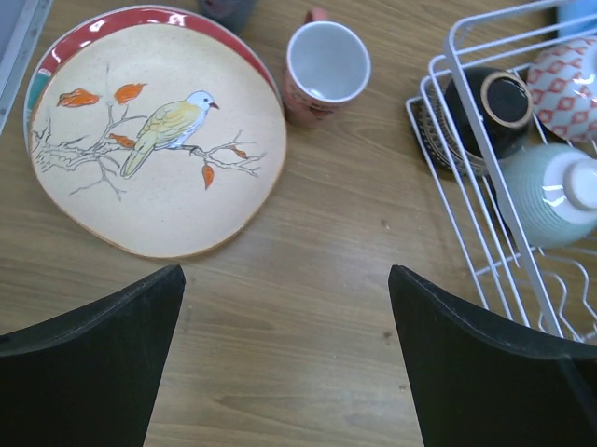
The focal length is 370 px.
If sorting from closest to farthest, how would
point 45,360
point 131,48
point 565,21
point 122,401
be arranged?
point 45,360
point 122,401
point 131,48
point 565,21

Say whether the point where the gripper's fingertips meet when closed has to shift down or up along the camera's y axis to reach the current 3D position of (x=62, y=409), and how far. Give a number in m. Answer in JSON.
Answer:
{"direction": "down", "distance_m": 0.019}

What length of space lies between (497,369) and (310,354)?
294 millimetres

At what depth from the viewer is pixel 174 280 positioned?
14.2 cm

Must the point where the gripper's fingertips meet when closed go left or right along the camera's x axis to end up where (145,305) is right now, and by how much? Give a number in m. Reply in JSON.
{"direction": "left", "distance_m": 0.043}

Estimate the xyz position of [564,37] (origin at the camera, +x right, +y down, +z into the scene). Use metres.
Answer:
(0.280, -0.202, 0.383)

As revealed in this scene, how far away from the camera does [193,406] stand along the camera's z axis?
0.321m

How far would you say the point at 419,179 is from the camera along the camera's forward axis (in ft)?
1.277

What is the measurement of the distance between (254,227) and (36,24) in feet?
0.893

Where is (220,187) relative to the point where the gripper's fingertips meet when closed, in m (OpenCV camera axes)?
(-0.063, -0.054, 0.168)

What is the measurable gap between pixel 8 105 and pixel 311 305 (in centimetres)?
32.5

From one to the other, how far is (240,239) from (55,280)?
0.528 ft

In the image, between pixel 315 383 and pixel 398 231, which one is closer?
pixel 315 383

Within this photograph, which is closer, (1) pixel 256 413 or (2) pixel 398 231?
(1) pixel 256 413

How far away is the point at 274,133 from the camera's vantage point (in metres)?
0.322

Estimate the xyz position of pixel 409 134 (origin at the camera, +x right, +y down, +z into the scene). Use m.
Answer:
(0.116, -0.101, 0.392)

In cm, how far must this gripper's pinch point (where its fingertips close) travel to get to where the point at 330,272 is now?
21.4

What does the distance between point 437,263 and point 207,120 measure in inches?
10.56

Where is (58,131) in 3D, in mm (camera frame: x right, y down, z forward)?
(-197, -78, 294)

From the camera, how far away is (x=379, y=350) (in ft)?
1.179

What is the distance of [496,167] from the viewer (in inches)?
11.01

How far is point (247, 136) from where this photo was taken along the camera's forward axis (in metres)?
0.326

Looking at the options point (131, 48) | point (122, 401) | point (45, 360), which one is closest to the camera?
point (45, 360)

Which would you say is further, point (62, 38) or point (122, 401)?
point (62, 38)

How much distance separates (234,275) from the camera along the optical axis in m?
0.340

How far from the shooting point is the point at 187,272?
1.090 ft

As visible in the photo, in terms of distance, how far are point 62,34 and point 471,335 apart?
41.5 cm
